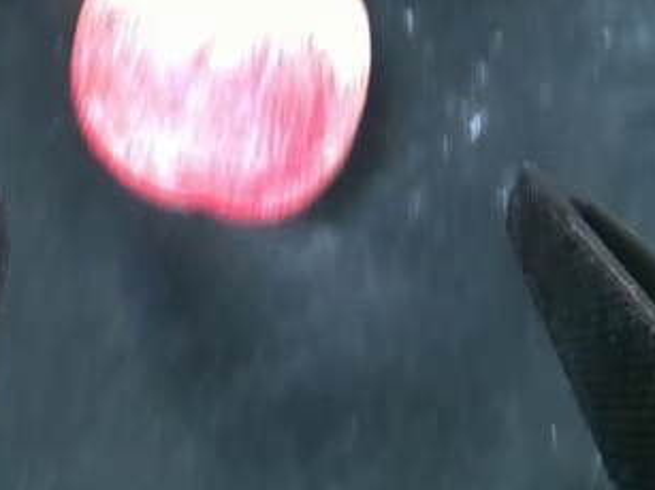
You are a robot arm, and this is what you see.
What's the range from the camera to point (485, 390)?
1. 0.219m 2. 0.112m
1.
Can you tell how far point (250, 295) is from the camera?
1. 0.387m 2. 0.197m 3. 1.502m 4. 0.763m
2.
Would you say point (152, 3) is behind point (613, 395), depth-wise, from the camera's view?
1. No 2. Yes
2.
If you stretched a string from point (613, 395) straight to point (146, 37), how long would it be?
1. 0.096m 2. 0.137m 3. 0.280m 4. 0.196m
1.
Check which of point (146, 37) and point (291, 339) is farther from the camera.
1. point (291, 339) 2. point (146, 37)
1.
